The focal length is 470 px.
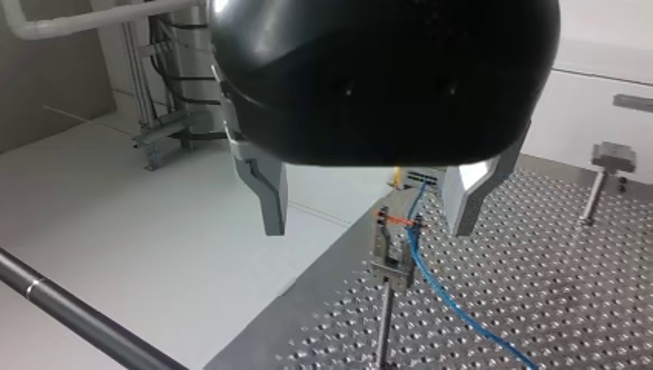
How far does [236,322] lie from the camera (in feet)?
4.51

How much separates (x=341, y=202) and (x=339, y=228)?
123 millimetres

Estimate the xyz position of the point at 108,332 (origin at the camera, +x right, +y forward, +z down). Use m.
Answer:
(-0.228, 0.483, 0.140)

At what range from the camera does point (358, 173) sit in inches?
62.53

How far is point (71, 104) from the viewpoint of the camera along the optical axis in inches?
94.08

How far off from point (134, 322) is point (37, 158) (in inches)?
49.41

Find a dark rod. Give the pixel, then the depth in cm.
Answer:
(68, 316), 50.4 cm

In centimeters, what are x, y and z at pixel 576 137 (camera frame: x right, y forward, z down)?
(61.5, 117.5, -14.3)

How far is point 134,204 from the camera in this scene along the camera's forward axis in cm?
188.0

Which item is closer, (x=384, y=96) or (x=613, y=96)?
(x=384, y=96)

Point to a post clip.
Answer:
(393, 252)

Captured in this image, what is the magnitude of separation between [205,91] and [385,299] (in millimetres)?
1927

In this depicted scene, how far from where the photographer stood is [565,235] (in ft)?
1.95

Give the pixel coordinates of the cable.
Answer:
[431, 281]

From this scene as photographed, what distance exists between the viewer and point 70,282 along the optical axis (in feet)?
4.94

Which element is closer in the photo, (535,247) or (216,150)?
(535,247)

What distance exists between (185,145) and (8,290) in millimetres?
981

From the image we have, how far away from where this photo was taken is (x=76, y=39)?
2302 millimetres

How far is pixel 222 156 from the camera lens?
223.2 centimetres

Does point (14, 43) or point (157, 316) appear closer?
point (157, 316)
